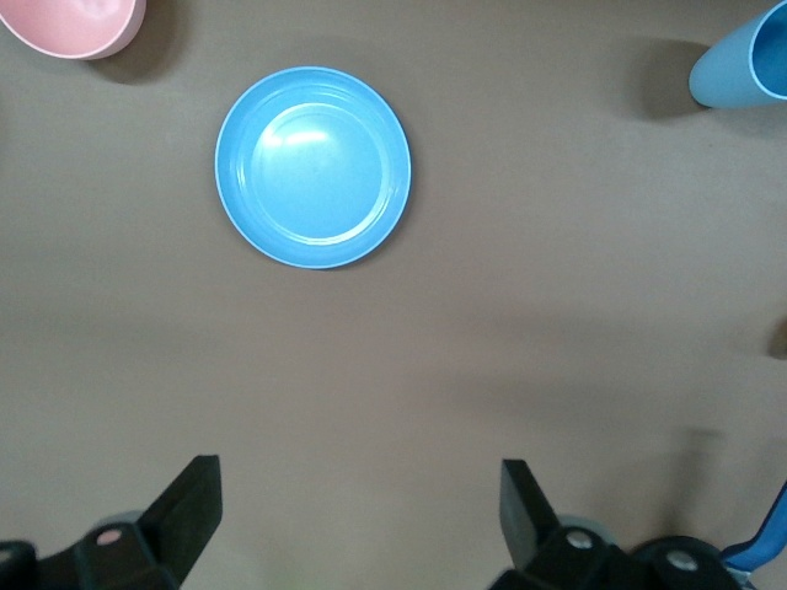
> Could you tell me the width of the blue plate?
20.0 centimetres
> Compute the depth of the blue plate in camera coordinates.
49.4 centimetres
